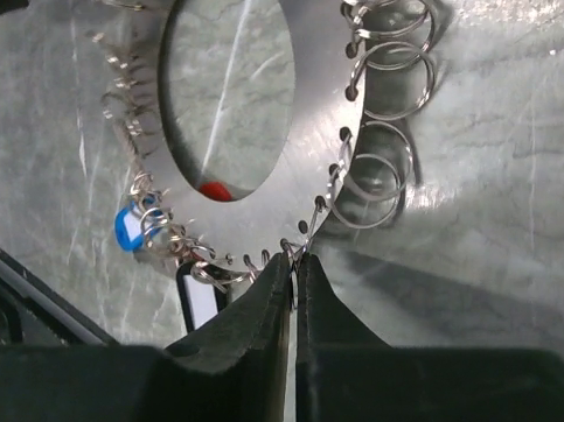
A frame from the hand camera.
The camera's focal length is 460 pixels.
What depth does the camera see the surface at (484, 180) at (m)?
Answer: About 0.121 metres
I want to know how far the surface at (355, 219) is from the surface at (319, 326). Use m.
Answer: About 0.071 metres
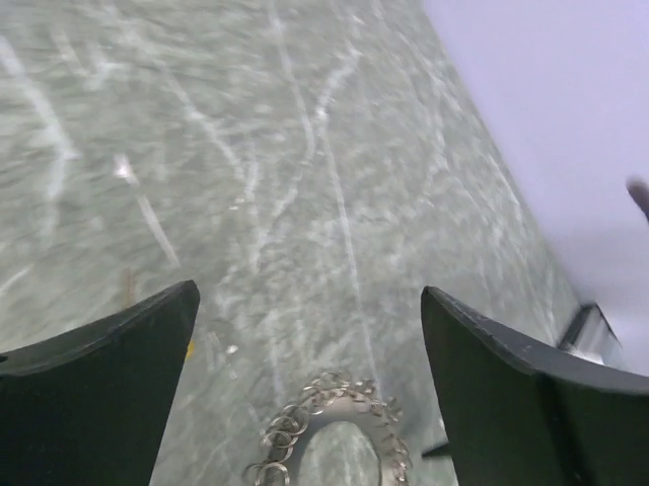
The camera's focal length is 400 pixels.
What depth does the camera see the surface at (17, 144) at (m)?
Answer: About 0.269 metres
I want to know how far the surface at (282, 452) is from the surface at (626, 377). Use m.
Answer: About 0.288 metres
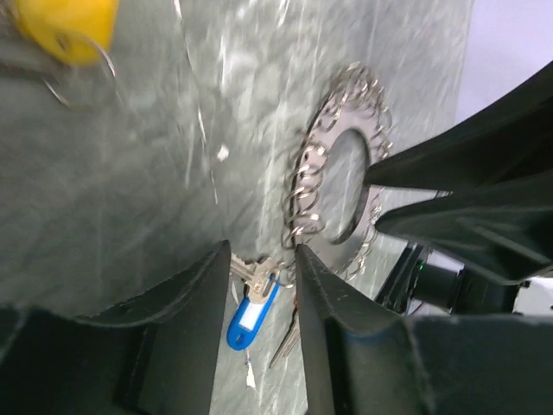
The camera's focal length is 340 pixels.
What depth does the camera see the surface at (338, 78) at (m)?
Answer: About 0.213 metres
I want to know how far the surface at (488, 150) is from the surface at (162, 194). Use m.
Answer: About 0.157 metres
